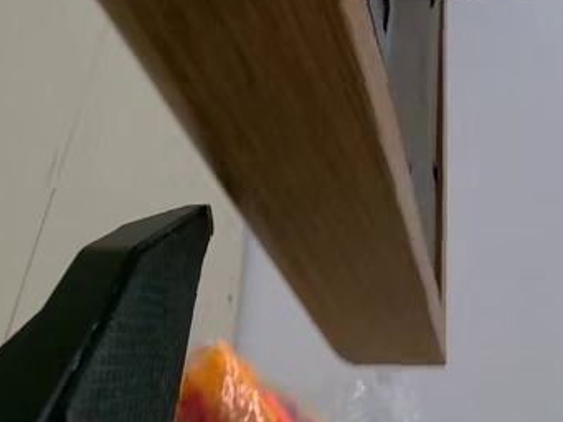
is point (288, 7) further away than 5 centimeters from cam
yes

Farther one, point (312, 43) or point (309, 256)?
point (309, 256)

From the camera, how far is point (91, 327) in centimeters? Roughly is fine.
approximately 7 centimeters

